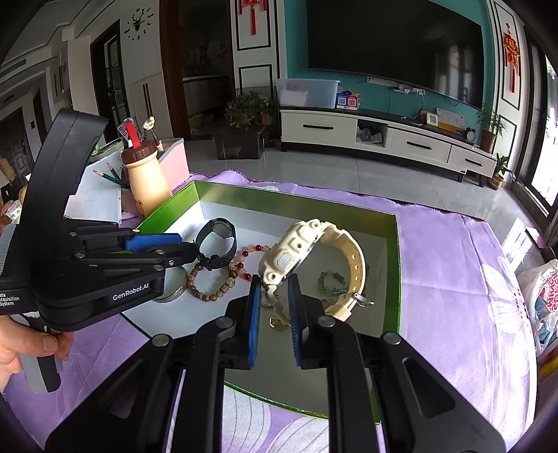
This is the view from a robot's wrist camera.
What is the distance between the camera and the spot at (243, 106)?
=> The camera is 1621 millimetres from the spot at (243, 106).
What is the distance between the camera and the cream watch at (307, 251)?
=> The camera is 112 millimetres from the cream watch at (307, 251).
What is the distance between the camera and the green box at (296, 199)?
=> The camera is 249 millimetres from the green box at (296, 199).
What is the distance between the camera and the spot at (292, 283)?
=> The camera is 107 millimetres from the spot at (292, 283).
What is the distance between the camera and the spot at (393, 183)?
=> The camera is 1321 millimetres from the spot at (393, 183).
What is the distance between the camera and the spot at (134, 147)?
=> The camera is 265 millimetres from the spot at (134, 147).
